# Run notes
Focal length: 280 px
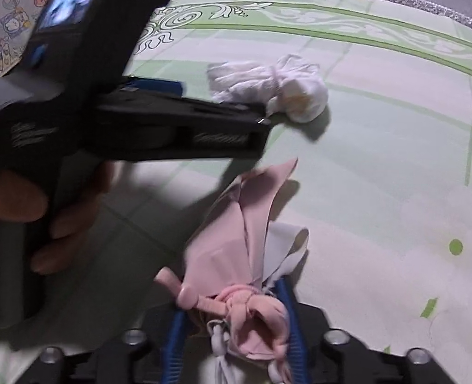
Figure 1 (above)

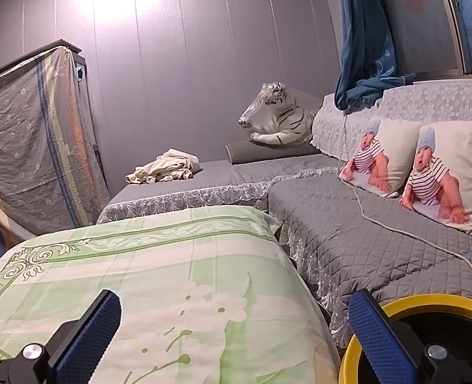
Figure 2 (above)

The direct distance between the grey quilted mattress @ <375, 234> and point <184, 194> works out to 101 centimeters.
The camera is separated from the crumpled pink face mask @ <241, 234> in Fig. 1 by 12 centimeters.
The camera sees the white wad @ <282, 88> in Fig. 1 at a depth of 18 centimeters.
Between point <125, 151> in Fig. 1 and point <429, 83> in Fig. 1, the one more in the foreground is point <125, 151> in Fig. 1.
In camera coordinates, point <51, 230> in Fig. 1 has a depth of 12 centimeters.
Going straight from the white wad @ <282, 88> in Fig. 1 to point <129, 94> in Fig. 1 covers 11 centimeters.
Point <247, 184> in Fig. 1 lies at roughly 15 centimeters from the camera.
